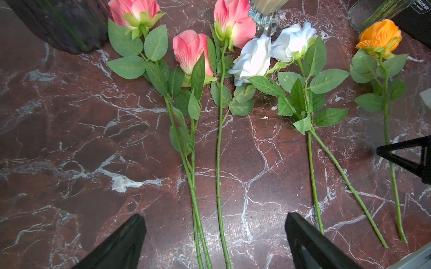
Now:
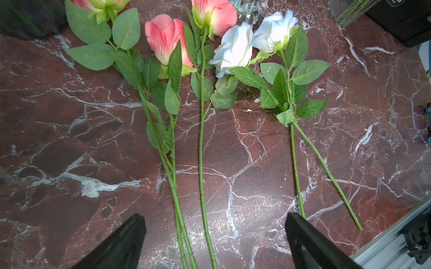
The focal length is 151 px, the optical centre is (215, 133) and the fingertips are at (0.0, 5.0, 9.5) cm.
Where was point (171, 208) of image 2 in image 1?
[189, 208]
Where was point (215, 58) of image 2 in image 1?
[235, 68]
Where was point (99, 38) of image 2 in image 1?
[133, 52]
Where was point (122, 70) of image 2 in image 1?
[151, 79]
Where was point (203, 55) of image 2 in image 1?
[223, 65]
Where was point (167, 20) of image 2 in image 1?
[193, 34]
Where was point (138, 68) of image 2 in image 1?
[164, 77]
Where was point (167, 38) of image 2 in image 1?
[192, 51]
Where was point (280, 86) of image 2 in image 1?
[298, 94]
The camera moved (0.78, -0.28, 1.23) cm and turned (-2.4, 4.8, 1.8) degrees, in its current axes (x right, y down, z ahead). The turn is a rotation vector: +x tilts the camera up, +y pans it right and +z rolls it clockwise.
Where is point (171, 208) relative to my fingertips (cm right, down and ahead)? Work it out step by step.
Same point in image 1: (189, 208)
Lens distortion: small
Without the rotation = (189, 208) rotated by (2.4, -4.8, -1.8) degrees = (179, 202)
Shift in x = 179 − 171 = 8 px, too small to triangulate
Depth ≈ 21.2 cm
Right of the camera ≈ -6.1 cm
Down from the camera ≈ 9.9 cm
Offset = (right, down, depth) − fingertips = (-6.1, 9.9, 21.2) − (0.0, 5.0, 9.5) = (-6.1, 4.9, 11.7) cm
Between the fingers? no
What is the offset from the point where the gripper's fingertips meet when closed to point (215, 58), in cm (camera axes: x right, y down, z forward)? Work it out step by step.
Same point in image 1: (235, 68)
Lens distortion: small
Without the rotation = (235, 68) rotated by (2.4, -4.8, -1.8) degrees = (220, 60)
Shift in x = 220 − 215 = 5 px, too small to triangulate
Depth ≈ 22.4 cm
Right of the camera ≈ 0.1 cm
Down from the camera ≈ -10.5 cm
Offset = (right, down, depth) − fingertips = (0.1, -10.5, 22.4) − (0.0, 5.0, 9.5) = (0.1, -15.5, 12.9) cm
Between the fingers? no
